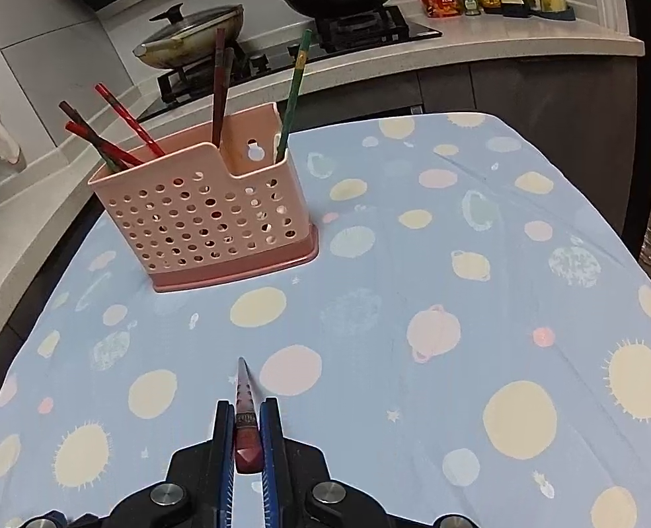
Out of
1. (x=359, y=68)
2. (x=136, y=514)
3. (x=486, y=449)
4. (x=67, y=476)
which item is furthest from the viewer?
(x=359, y=68)

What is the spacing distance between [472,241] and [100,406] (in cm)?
36.8

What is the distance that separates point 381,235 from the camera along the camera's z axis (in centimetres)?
39.9

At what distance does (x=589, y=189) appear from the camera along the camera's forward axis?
0.939 meters

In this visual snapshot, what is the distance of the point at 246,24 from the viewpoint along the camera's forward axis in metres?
1.163

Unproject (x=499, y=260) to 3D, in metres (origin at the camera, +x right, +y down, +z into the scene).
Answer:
(0.153, -0.007, 0.338)

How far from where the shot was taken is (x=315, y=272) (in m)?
0.379

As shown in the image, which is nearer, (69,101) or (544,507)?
(544,507)

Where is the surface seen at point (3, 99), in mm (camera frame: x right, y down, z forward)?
(-715, -421, 682)

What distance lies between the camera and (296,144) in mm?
590

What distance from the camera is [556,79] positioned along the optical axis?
0.761m

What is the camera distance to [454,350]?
0.281 meters

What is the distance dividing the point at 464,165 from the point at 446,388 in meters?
0.303

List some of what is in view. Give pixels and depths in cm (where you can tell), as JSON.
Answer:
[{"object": "pink holder", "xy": [210, 223], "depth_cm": 36.2}, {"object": "dark red chopstick", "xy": [246, 418]}]

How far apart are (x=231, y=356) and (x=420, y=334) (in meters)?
0.151

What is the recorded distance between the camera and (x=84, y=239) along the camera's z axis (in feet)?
1.936

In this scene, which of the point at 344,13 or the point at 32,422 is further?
the point at 344,13

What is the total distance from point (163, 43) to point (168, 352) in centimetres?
83.2
